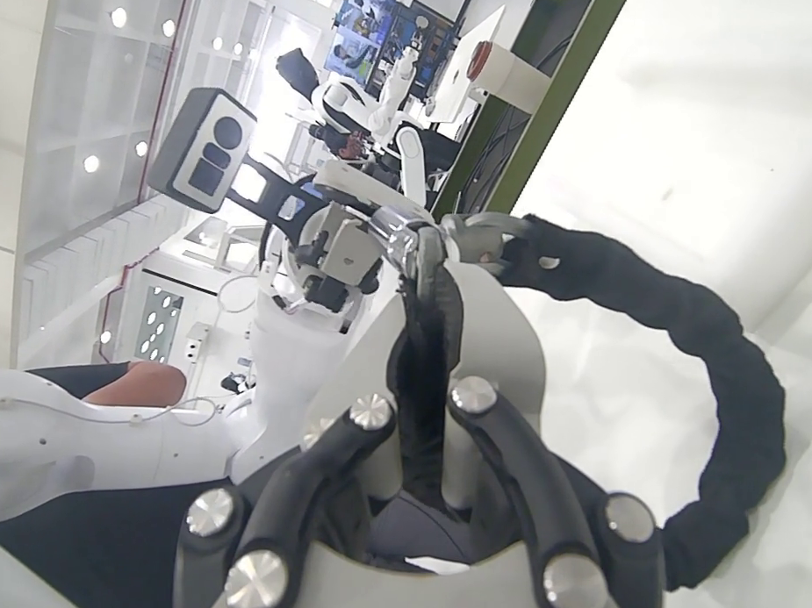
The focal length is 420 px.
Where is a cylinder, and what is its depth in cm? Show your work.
Position in the image: (496, 70)
Edge pixels: (498, 95), (517, 57)
Apparent size = √((517 - 498)² + (95 - 57)²) = 42 px
Physical size ≈ 7.4 cm
Distance from the camera = focal length × physical size / apparent size = 420 × 7.4 / 42 = 74.0 cm
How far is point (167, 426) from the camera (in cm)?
46.2
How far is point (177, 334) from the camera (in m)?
6.50
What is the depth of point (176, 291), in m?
6.42
